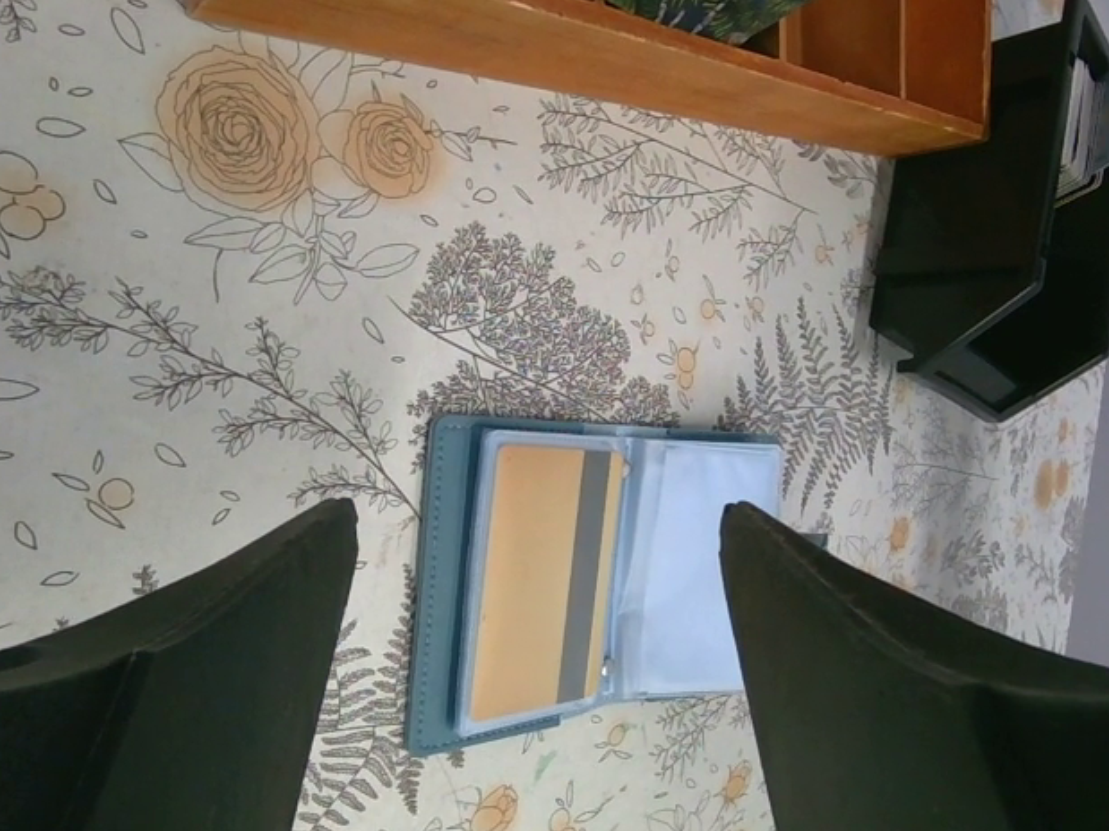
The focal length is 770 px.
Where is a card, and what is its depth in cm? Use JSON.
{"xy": [554, 505], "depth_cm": 24.7}
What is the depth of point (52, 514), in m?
0.168
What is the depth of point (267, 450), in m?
0.198
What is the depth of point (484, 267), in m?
0.238
